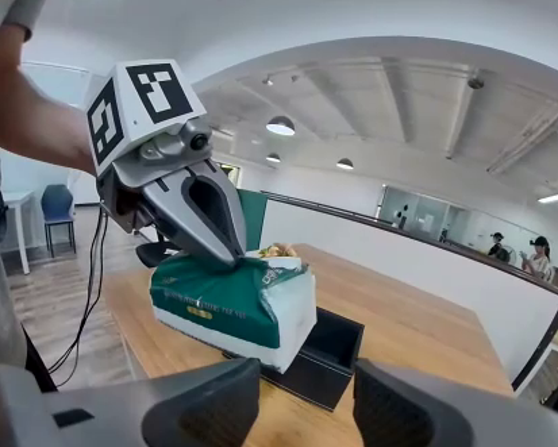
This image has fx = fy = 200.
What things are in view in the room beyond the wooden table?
A blue chair, a white partition, ceiling lamps and people
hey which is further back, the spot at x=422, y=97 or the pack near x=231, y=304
the spot at x=422, y=97
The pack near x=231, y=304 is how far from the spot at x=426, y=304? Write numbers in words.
eighty-five centimetres
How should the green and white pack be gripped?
Grip it gently but firmly so the soft pack doesn't get crushed or slip.
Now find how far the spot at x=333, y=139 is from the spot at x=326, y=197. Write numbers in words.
one hundred ninety-three centimetres
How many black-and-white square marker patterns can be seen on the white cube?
Two marker patterns can be seen on the cube.
